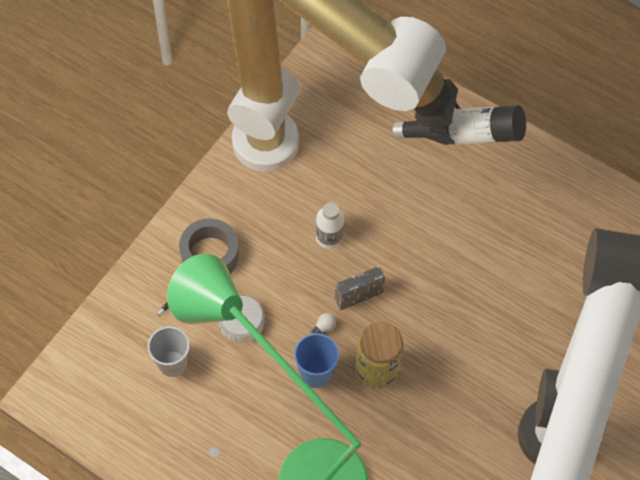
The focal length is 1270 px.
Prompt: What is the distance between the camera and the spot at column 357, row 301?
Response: Its depth is about 2.36 m.

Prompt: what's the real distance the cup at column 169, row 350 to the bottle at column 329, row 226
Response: 0.37 m or so.

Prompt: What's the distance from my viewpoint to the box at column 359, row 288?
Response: 2.31 m or so.

